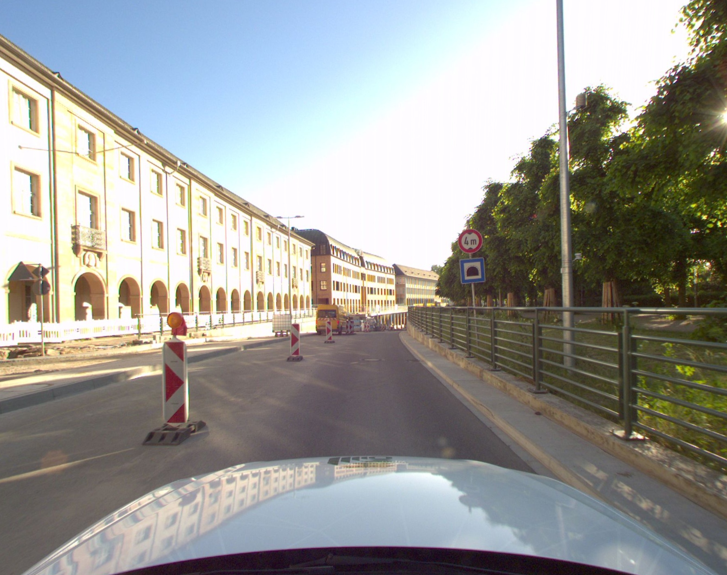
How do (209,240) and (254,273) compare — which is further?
(254,273)

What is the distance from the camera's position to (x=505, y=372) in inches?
288

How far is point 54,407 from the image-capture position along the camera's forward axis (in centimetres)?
611

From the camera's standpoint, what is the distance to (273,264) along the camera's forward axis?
180 ft

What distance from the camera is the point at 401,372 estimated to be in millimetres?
9814

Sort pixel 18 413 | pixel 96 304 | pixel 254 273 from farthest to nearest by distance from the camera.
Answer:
pixel 254 273 → pixel 96 304 → pixel 18 413

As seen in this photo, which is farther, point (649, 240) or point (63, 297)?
point (63, 297)

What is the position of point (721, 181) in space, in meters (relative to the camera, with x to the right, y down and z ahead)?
(8.57, -2.49, 9.83)

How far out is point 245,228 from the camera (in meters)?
47.1

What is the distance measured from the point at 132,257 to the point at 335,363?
20886 mm

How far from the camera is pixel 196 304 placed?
112 ft

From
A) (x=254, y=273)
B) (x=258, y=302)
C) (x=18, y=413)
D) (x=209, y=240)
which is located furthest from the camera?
(x=258, y=302)

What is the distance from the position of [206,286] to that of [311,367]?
94.4ft

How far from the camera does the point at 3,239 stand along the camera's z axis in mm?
17039

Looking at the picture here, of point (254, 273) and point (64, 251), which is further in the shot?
point (254, 273)

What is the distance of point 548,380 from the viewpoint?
620cm

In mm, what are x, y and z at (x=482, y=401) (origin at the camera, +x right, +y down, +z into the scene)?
(1826, 1740, 6079)

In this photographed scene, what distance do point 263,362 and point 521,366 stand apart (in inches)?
306

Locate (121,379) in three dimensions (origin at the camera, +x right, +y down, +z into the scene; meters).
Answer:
(-5.51, 2.05, 8.74)

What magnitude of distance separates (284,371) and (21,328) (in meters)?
15.4

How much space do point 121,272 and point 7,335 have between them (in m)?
8.76

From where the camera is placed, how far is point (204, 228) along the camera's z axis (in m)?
36.3

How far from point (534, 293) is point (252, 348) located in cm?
4077
